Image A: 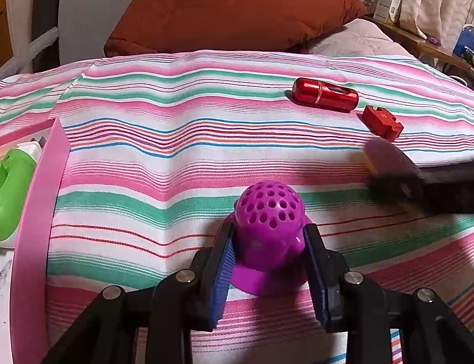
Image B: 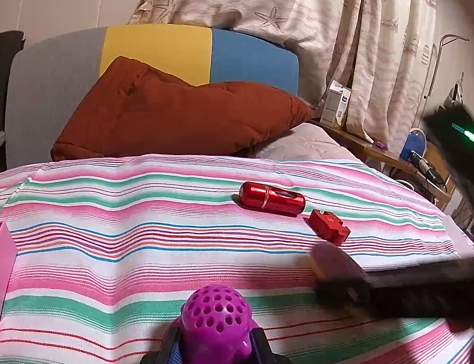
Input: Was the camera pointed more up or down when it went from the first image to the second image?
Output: up
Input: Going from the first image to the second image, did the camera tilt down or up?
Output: up
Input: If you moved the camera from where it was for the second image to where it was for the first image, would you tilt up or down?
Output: down
